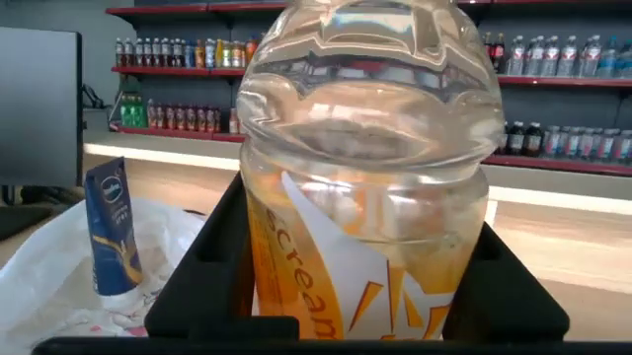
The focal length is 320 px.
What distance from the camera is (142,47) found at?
179.2 cm

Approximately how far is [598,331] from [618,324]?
35mm

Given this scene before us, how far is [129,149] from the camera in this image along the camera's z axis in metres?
0.566

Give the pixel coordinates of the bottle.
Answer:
(370, 187)

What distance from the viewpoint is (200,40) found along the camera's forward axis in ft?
6.141

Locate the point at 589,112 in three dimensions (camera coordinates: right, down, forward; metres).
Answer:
(1.343, -0.314, 1.549)

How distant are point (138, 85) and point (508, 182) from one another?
215.2cm

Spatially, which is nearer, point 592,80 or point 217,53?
point 592,80

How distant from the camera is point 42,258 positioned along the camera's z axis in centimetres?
40.0

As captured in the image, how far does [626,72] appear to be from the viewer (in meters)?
1.412

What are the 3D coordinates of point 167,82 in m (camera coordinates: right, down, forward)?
(-0.918, -0.598, 2.019)

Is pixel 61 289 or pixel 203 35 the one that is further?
pixel 203 35

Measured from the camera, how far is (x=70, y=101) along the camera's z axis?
596 millimetres

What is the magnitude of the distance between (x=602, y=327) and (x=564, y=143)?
149.1cm

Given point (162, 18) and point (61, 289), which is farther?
point (162, 18)

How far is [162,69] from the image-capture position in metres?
1.826

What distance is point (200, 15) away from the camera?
187.6cm

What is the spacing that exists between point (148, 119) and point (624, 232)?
2.137 m
